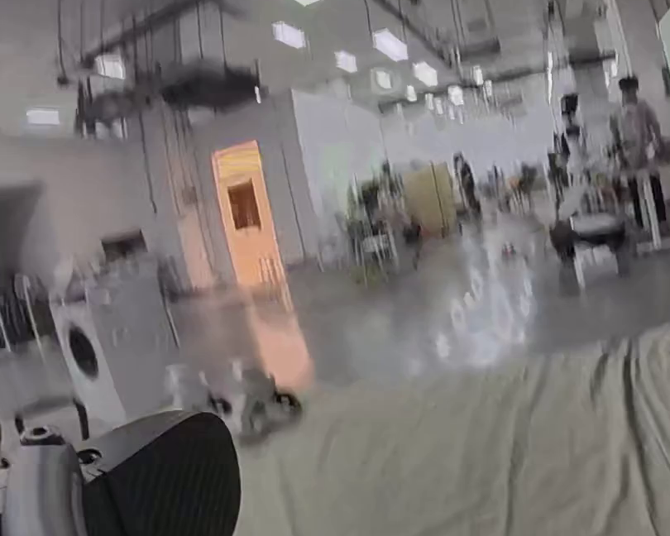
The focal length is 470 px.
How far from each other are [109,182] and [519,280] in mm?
6720

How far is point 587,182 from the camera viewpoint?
3.78m

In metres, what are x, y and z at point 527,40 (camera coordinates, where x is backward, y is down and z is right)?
(-6.675, -3.786, 3.018)

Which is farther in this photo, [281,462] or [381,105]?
[381,105]

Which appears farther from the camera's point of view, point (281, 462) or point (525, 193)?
point (525, 193)

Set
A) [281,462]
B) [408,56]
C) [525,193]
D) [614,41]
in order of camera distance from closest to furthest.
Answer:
1. [281,462]
2. [614,41]
3. [525,193]
4. [408,56]

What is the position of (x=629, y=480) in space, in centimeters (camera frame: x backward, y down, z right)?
(-55.7, 33.5, 40.0)

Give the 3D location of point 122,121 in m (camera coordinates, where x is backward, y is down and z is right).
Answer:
(-7.846, -2.378, -3.955)

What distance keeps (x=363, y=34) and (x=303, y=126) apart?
78.09 inches

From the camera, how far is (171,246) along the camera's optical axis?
804.4cm

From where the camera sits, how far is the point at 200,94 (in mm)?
7260

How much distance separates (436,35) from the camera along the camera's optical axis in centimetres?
736.3

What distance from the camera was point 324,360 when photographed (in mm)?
3399

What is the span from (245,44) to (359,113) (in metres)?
2.40

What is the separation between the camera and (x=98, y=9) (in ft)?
22.46

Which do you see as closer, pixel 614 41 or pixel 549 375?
pixel 549 375

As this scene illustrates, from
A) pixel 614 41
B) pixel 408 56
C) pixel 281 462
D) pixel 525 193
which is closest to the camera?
pixel 281 462

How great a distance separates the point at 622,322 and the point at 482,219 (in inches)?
194.97

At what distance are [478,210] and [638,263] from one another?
156.84 inches

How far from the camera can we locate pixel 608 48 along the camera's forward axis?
582.5 cm

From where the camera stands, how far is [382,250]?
242.26 inches

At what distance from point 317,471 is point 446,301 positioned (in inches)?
128.33

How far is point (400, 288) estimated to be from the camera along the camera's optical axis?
5.07 m
